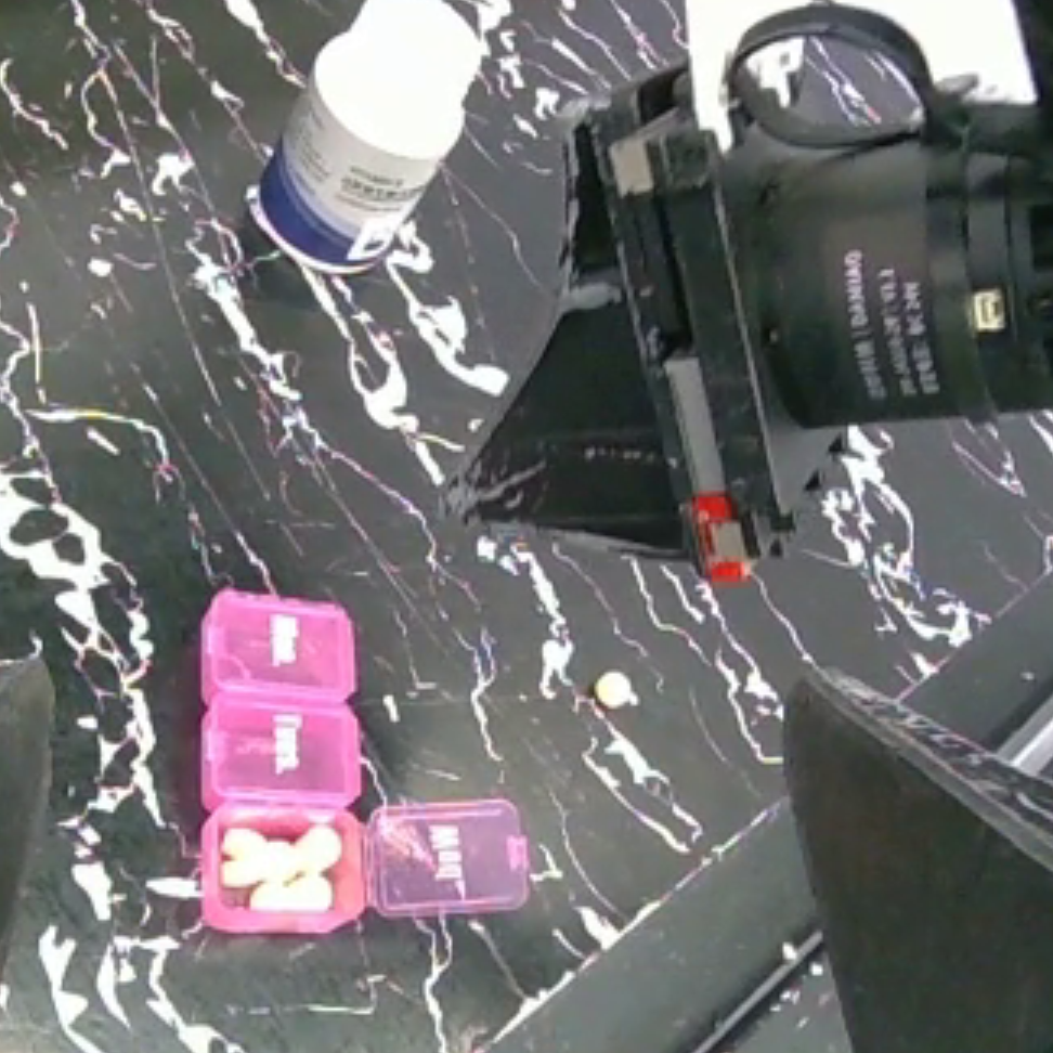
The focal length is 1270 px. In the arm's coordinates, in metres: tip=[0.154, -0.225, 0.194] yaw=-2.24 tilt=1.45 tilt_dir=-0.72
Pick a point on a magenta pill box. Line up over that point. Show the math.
Magenta pill box: pixel (271, 752)
Where the gripper would land: (77, 1011)
Gap right in the image ≈ 0.034 m
Gap up in the image ≈ 0.062 m
Image right, in the arm's axes = (cos(yaw), sin(yaw)) = (cos(-2.24), sin(-2.24)) = (-0.620, -0.784)
Image up, in the arm's axes = (-sin(yaw), cos(yaw)) = (0.784, -0.620)
Move = gap right × image right + gap up × image up = 0.034 × (-0.620, -0.784) + 0.062 × (0.784, -0.620) = (0.028, -0.065) m
Goal = tip + move = (0.154, -0.225) + (0.028, -0.065) = (0.182, -0.290) m
Length of the move = √(0.028² + (-0.065)²) = 0.071 m
Lined up before the move (within 0.02 m)? 0.071 ≥ 0.02, so no
